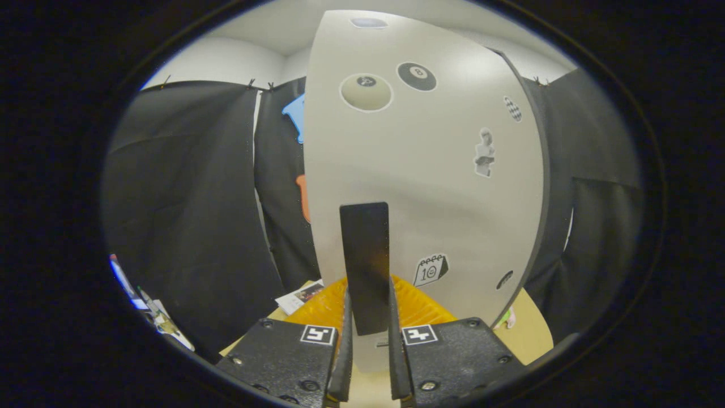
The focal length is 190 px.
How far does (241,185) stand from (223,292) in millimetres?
719

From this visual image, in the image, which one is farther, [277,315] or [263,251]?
[263,251]

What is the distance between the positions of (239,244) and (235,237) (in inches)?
2.05

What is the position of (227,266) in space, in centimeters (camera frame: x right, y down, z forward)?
(-76.7, 34.5, 75.4)

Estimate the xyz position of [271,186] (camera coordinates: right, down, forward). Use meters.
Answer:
(-0.539, -0.158, 0.931)

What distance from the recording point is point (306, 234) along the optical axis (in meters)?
0.915

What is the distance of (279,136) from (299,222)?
583mm

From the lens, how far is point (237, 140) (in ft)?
2.621

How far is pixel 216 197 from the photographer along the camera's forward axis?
72.9 centimetres

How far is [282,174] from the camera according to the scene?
918 millimetres

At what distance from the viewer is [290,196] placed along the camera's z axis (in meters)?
0.917

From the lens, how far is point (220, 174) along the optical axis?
2.436 ft

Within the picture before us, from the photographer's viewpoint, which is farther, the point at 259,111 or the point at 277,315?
the point at 259,111

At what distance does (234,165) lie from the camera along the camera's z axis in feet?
2.644

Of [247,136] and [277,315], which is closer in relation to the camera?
[277,315]

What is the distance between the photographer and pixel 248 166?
0.876 m

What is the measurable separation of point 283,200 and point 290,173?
0.168 metres

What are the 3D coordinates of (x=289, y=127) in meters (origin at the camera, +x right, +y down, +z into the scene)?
(-0.455, -0.552, 0.899)

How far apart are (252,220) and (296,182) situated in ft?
1.177

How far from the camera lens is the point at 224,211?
76.7 cm

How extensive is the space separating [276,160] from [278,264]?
717 millimetres
